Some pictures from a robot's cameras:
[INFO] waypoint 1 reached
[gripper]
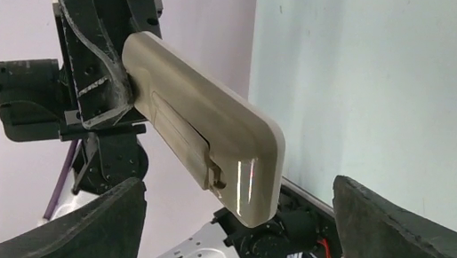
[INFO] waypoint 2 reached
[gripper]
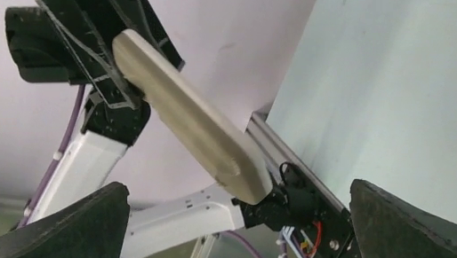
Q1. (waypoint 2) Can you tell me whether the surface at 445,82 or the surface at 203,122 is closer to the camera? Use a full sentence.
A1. Of the surface at 445,82 and the surface at 203,122, nearest the camera position is the surface at 203,122.

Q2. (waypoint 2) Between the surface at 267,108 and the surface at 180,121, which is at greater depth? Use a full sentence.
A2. Of the surface at 267,108 and the surface at 180,121, the more distant from the viewpoint is the surface at 267,108.

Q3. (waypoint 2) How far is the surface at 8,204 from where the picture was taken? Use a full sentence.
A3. The surface at 8,204 lies at roughly 79.2 cm from the camera.

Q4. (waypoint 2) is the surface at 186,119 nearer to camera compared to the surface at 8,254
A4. no

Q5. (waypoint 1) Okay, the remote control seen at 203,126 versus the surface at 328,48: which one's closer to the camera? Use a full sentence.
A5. Depth-wise, of the remote control seen at 203,126 and the surface at 328,48, the nearer is the remote control seen at 203,126.

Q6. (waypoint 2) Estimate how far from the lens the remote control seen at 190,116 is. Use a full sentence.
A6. The depth at the remote control seen at 190,116 is 19.0 cm.

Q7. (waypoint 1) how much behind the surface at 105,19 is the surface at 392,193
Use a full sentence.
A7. Along the optical axis, the surface at 392,193 lies beyond the surface at 105,19 by 16.2 cm.

